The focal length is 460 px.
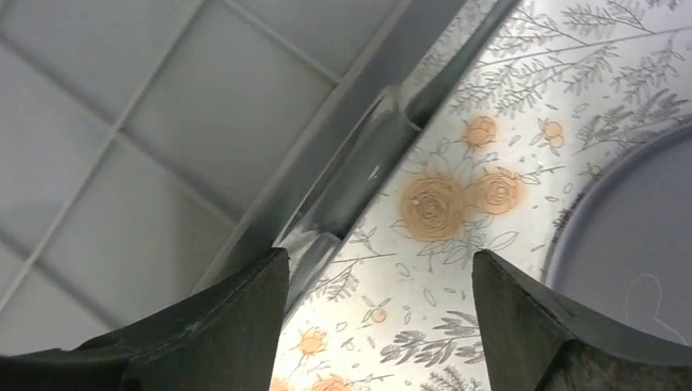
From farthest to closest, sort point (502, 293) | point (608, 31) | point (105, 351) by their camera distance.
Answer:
point (608, 31)
point (502, 293)
point (105, 351)

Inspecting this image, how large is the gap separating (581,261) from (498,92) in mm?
119

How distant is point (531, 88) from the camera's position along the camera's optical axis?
0.279 meters

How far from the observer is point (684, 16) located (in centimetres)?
26.6

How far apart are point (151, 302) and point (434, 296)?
7.50 inches

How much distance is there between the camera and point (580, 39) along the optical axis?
27.5 centimetres

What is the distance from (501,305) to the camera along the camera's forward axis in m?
0.107

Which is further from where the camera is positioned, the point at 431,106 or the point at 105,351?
the point at 431,106

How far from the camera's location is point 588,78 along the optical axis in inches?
10.81

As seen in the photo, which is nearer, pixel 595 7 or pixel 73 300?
pixel 73 300

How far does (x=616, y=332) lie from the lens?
79mm

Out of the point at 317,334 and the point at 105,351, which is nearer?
the point at 105,351

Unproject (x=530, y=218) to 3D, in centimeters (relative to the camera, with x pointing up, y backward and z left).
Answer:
(-1.5, -28.2, -11.6)

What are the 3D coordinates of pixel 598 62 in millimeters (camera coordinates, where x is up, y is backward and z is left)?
(82, -273, -156)

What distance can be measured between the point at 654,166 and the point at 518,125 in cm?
8.4

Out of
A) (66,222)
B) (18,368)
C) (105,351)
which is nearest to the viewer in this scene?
(18,368)

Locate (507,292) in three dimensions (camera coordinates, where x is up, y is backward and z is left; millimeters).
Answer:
(-22, -103, -37)

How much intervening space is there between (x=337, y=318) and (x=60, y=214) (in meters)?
0.189

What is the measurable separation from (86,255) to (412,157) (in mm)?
194

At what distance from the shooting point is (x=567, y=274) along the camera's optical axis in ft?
0.914

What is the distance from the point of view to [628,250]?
273 mm

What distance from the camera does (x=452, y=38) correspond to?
286 mm

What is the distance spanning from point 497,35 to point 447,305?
17.3 centimetres
